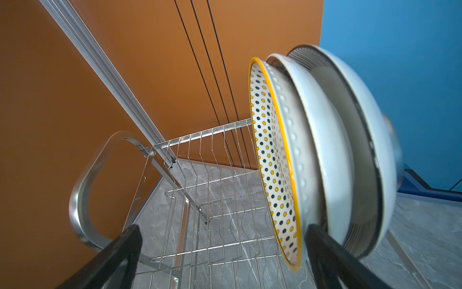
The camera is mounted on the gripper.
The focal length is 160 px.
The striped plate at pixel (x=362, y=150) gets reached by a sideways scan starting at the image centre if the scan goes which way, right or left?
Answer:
right
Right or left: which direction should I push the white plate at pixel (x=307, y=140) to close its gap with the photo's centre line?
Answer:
left
